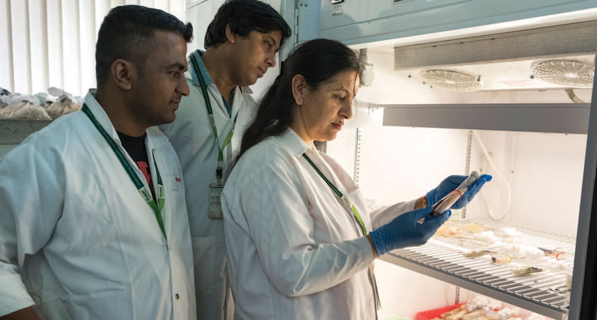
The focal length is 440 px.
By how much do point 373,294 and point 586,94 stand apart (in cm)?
134

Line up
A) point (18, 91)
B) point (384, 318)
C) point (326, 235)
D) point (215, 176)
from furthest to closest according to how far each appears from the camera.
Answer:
point (18, 91), point (384, 318), point (215, 176), point (326, 235)

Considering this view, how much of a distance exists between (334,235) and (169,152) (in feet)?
1.99

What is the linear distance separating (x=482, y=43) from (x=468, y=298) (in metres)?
1.65

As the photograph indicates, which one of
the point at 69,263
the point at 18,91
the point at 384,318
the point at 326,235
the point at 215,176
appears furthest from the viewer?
the point at 18,91

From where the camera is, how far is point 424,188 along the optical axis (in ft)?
7.50

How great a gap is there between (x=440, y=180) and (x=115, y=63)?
5.67ft

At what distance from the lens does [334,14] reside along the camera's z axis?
1.74 m

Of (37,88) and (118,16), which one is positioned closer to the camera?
(118,16)

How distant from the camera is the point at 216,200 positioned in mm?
1604

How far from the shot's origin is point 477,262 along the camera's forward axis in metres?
1.70

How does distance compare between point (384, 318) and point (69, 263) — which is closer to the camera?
point (69, 263)

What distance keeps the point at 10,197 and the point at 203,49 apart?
63.4 inches

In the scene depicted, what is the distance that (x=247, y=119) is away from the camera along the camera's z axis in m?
1.80

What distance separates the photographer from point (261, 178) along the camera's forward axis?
119cm

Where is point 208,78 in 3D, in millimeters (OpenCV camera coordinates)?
(-346, -312, 1693)

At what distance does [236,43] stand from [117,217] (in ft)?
2.76

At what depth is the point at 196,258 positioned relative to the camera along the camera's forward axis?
5.22ft

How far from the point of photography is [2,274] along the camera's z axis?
0.96m

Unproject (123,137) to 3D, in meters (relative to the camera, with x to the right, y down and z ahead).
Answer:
(-0.50, -0.06, 1.26)

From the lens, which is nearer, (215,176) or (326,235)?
(326,235)

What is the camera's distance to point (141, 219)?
3.83ft

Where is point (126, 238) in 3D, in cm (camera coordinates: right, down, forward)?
(-44, 20, 113)
